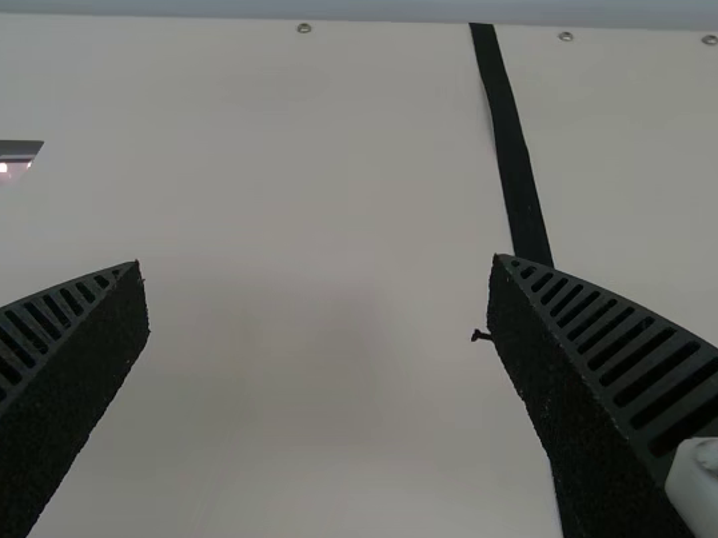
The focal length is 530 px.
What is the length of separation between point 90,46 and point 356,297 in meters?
0.385

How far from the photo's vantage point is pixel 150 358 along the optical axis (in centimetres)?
29.7

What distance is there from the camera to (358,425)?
0.276 m

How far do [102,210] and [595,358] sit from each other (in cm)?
36.5

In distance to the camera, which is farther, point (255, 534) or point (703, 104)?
point (703, 104)

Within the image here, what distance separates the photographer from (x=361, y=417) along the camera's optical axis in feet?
0.913

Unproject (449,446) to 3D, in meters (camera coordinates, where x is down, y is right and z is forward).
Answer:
(0.092, 0.046, 0.269)

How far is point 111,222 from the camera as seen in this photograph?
14.21 inches

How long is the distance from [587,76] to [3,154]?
49.7 cm

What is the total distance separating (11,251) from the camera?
34.4cm

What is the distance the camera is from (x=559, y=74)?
47.7 cm

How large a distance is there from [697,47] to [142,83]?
1.714 ft

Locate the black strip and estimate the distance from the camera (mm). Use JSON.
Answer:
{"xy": [517, 158], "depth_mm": 404}

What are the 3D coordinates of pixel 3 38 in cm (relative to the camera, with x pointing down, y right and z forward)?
(-22.6, -34.8, 50.5)

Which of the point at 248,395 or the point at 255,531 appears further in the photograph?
the point at 248,395

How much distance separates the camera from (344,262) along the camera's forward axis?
0.342 meters

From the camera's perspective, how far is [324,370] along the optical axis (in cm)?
29.5

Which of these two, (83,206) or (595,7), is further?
(595,7)
